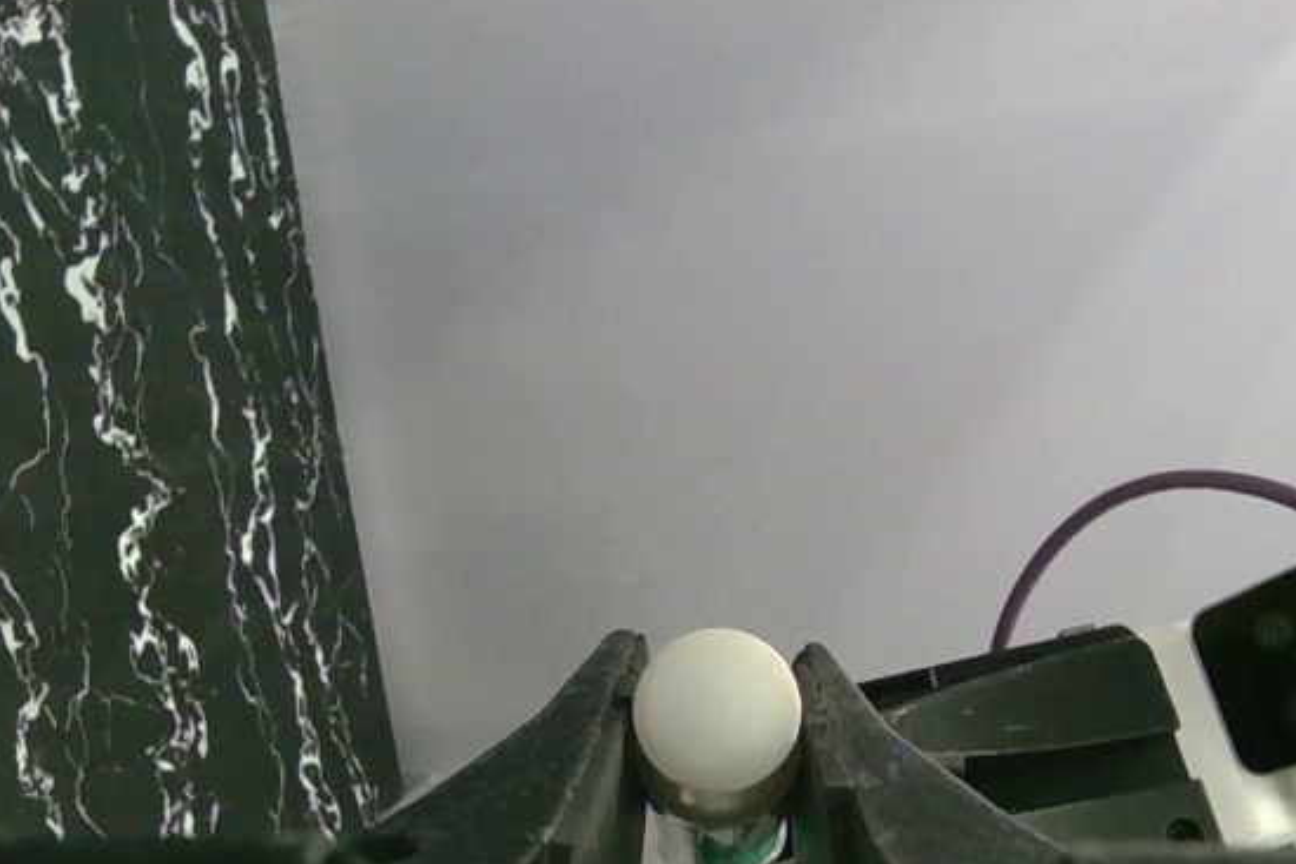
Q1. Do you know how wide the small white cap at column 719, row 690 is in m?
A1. around 0.017 meters

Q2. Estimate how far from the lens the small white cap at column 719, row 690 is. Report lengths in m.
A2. around 0.107 meters

